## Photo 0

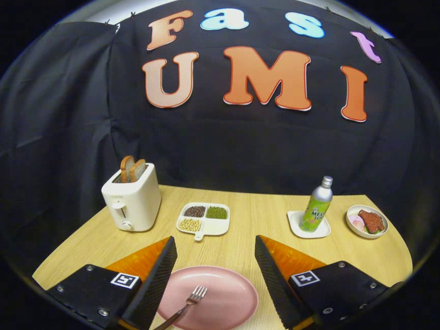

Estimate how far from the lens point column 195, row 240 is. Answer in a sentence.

The depth of point column 195, row 240 is 41.5 cm.

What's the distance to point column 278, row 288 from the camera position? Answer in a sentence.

By my estimate, point column 278, row 288 is 6.5 cm from the camera.

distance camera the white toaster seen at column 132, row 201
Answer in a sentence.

The picture puts the white toaster seen at column 132, row 201 at a depth of 37.6 cm.

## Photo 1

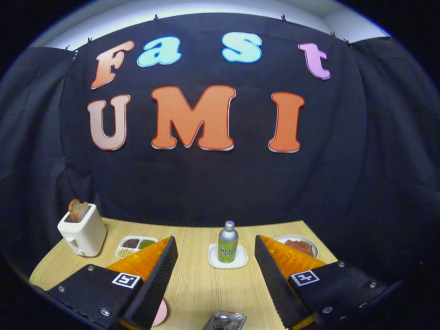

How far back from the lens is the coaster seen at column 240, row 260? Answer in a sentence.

Along the camera's viewing axis, the coaster seen at column 240, row 260 is 48.4 cm out.

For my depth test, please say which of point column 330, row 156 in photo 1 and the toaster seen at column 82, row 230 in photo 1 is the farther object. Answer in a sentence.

For point column 330, row 156 in photo 1 versus the toaster seen at column 82, row 230 in photo 1, the deeper object is point column 330, row 156 in photo 1.

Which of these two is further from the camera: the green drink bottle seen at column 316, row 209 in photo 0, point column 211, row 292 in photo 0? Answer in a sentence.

Between the green drink bottle seen at column 316, row 209 in photo 0 and point column 211, row 292 in photo 0, the greater distance from the camera belongs to the green drink bottle seen at column 316, row 209 in photo 0.

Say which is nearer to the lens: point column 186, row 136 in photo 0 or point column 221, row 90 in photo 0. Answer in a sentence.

Depth-wise, of point column 186, row 136 in photo 0 and point column 221, row 90 in photo 0, the nearer is point column 221, row 90 in photo 0.

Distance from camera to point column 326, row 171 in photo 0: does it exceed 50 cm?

Yes.

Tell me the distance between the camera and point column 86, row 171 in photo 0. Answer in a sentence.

Seen from the camera, point column 86, row 171 in photo 0 lies at a depth of 71.0 cm.

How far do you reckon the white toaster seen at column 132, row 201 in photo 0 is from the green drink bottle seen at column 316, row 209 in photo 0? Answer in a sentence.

The green drink bottle seen at column 316, row 209 in photo 0 lies at a distance from the white toaster seen at column 132, row 201 in photo 0 of about 48.9 cm.

